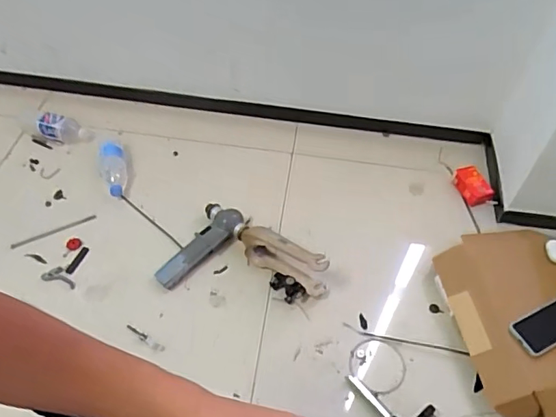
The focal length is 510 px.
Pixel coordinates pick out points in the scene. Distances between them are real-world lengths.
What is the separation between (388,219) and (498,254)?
31.8 centimetres

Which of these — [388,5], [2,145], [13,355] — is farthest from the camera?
[2,145]

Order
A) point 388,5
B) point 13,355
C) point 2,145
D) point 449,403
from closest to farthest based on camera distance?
1. point 13,355
2. point 449,403
3. point 388,5
4. point 2,145

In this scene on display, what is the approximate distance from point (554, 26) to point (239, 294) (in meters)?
1.041

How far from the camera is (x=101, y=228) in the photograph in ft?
4.268

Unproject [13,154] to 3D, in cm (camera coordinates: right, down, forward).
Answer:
(-73.4, -14.9, 141.8)

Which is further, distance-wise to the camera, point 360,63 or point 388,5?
point 360,63

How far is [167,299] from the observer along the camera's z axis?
1.176 m

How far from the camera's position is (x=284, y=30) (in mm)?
1412

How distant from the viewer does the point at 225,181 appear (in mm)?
1472

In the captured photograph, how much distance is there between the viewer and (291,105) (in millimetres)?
1527

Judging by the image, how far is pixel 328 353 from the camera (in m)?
1.114

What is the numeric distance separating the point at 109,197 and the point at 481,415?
1007 mm

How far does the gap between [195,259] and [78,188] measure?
40.1 centimetres

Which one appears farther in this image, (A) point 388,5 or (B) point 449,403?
(A) point 388,5

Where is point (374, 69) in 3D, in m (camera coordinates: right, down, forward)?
(0.281, -0.406, 1.489)

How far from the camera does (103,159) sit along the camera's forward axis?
1370 mm

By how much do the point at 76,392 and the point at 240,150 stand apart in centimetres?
118.1

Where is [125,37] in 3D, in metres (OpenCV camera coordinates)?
(-0.432, -0.484, 1.449)

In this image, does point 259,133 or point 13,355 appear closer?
point 13,355

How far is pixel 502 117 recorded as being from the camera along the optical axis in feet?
5.101

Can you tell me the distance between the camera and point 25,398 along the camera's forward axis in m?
0.383

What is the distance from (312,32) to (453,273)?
2.456 ft
